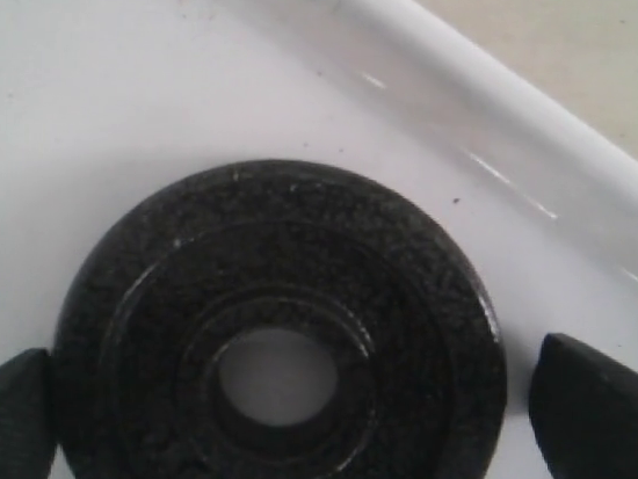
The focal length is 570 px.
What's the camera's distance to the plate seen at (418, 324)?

11.8 cm

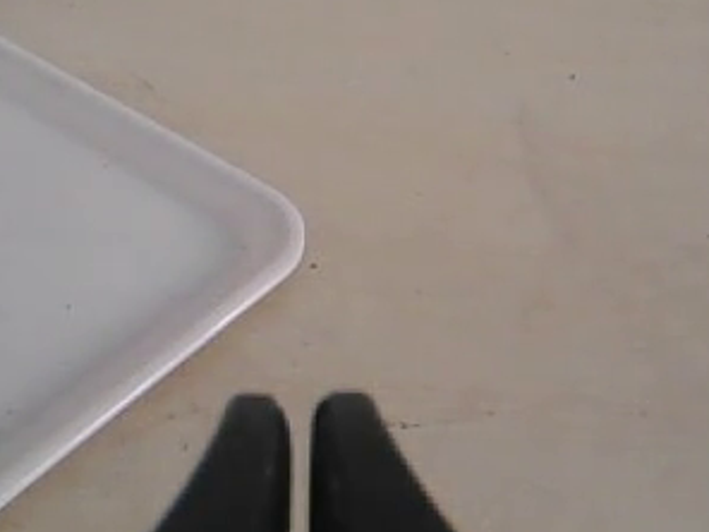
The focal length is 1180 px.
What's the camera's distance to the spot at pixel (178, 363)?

35.6 cm

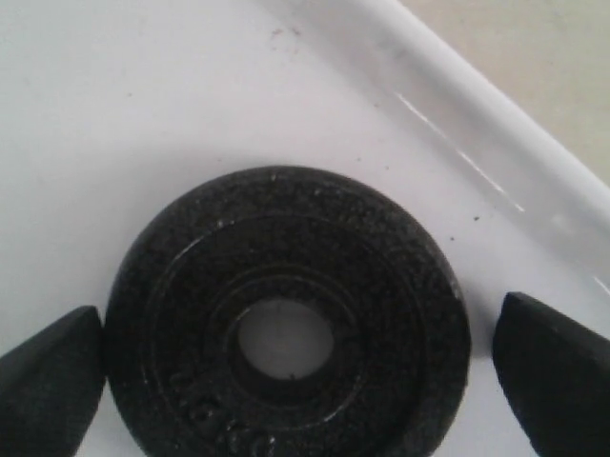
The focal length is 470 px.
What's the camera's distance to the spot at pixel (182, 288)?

11.7 cm

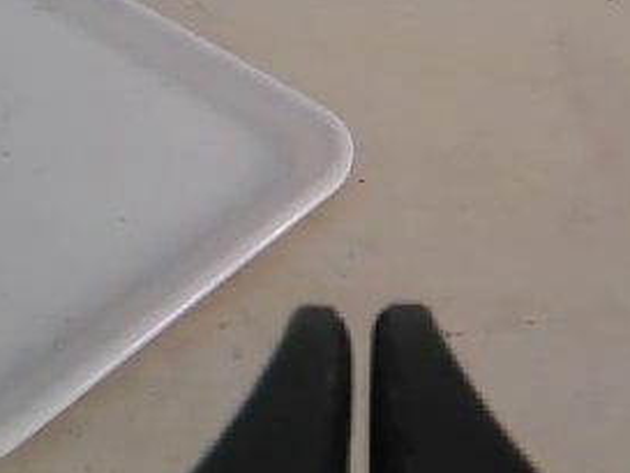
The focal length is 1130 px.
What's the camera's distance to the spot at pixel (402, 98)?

44.3 cm

